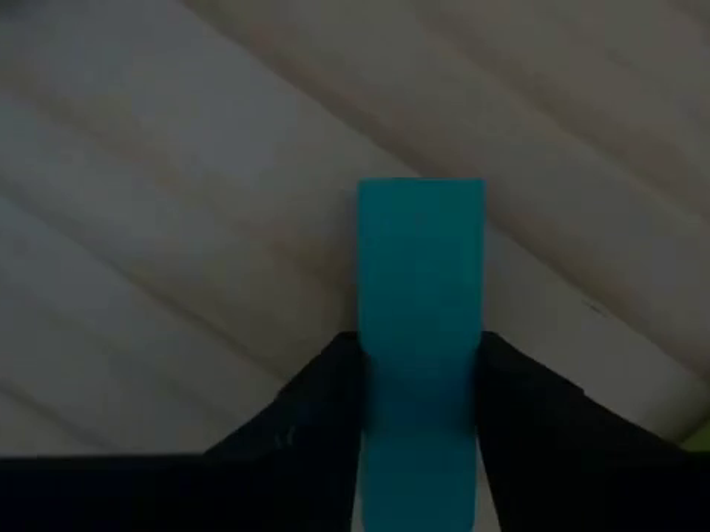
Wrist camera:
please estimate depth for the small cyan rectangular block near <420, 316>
9.5 centimetres.
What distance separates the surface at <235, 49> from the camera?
9.5 centimetres.
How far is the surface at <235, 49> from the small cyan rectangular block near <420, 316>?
6.4 centimetres.
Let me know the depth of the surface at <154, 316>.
10.3 centimetres.
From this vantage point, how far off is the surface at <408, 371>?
9.7 centimetres.
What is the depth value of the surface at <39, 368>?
10.5 centimetres.
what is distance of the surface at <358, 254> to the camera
9.4 centimetres.
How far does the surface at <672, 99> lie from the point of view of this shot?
9.7 centimetres.
